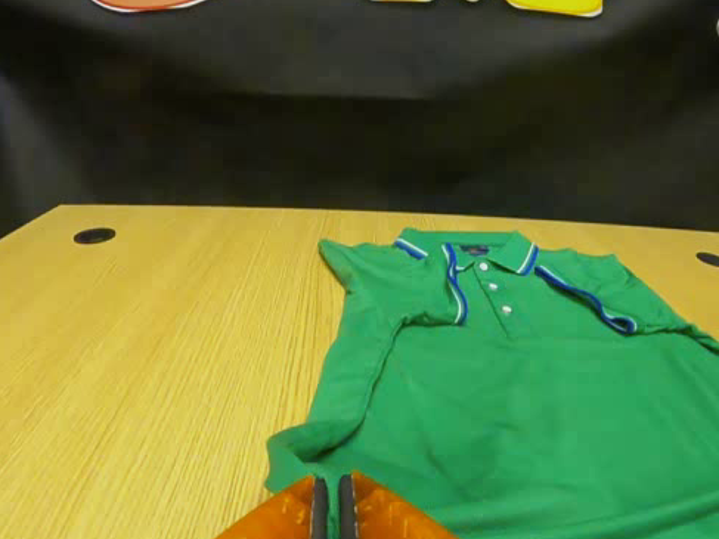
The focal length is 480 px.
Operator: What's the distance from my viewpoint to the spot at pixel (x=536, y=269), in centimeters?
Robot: ~44.5 centimeters.
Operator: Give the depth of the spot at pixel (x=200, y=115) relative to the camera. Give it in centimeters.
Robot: ~61.3 centimeters.
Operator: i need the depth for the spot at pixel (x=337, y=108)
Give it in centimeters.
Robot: ~60.8 centimeters.
